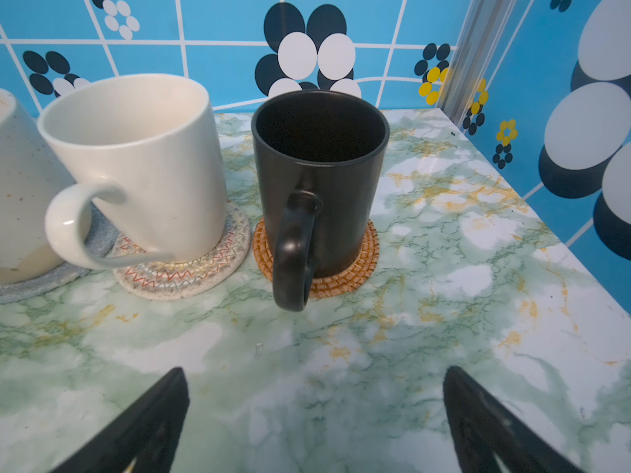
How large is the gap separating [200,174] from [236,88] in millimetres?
311

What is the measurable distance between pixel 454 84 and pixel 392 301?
0.394 metres

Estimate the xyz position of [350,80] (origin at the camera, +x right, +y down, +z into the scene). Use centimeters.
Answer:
(5.4, -23.1, 41.6)

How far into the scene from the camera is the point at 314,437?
0.480 feet

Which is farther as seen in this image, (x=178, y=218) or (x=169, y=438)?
(x=178, y=218)

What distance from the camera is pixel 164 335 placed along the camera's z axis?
17.3 centimetres

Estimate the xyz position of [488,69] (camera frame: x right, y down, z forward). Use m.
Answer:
(0.258, -0.233, 0.398)

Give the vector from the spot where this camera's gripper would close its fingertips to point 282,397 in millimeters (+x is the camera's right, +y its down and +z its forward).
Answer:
(-17, 40, 61)

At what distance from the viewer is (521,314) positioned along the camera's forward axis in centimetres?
20.5

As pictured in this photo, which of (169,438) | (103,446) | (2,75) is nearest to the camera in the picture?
(103,446)

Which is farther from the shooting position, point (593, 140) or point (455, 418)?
point (593, 140)

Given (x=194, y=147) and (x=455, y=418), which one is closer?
(x=455, y=418)

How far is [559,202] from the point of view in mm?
317

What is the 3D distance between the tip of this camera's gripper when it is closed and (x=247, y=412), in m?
0.079

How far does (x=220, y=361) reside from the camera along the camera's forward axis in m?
0.166

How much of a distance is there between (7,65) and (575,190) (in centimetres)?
71.2

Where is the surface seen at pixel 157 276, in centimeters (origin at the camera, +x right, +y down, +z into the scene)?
(-11.7, 2.8, 19.2)

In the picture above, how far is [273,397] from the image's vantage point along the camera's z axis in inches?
6.15

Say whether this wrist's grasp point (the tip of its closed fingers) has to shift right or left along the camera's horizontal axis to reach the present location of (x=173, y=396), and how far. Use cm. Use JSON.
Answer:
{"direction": "left", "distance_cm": 4.6}

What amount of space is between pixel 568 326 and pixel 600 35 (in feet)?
0.897

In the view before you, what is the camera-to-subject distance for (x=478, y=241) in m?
0.250

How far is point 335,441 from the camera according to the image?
146 millimetres

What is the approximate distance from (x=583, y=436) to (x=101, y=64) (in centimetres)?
58.6

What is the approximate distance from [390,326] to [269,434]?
99 mm

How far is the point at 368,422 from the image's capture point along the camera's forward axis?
6.02 inches

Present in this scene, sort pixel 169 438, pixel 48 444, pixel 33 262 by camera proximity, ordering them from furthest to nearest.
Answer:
pixel 33 262 > pixel 48 444 > pixel 169 438

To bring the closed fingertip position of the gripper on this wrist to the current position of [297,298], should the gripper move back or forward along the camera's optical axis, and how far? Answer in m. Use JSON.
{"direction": "forward", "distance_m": 0.043}
